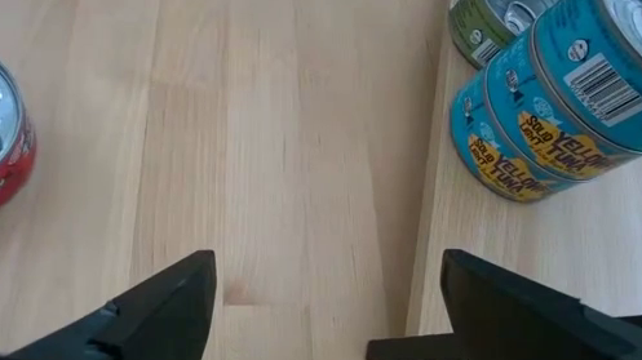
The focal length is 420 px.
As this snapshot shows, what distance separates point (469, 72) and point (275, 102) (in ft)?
0.442

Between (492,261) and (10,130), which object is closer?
(10,130)

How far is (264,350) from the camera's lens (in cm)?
22.3

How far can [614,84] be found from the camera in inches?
7.34

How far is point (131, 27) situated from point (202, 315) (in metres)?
0.253

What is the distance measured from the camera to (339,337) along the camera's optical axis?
0.241 meters

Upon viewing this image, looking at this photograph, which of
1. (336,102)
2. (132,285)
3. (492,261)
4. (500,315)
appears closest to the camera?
(500,315)

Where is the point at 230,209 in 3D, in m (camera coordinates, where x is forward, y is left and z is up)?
(0.250, 0.055, -0.018)

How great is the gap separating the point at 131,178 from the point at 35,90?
0.079m

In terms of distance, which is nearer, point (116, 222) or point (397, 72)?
point (116, 222)

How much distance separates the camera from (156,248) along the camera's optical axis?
225 mm

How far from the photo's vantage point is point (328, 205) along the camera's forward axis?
0.275m

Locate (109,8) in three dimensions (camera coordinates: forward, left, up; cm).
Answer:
(27.9, 14.4, 11.7)

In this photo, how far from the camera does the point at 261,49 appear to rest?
0.310m

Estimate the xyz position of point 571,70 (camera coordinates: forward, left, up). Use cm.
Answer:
(19.7, -11.1, 4.8)

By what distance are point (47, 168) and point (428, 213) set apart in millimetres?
217

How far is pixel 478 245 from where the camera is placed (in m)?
0.249

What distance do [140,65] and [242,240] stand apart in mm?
135

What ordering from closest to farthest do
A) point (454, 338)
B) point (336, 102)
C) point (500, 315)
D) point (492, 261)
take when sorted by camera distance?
point (500, 315), point (454, 338), point (492, 261), point (336, 102)

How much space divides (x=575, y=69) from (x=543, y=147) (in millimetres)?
42

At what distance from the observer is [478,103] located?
24.8cm

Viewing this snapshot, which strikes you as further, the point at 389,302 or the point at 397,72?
the point at 397,72

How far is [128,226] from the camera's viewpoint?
224 mm
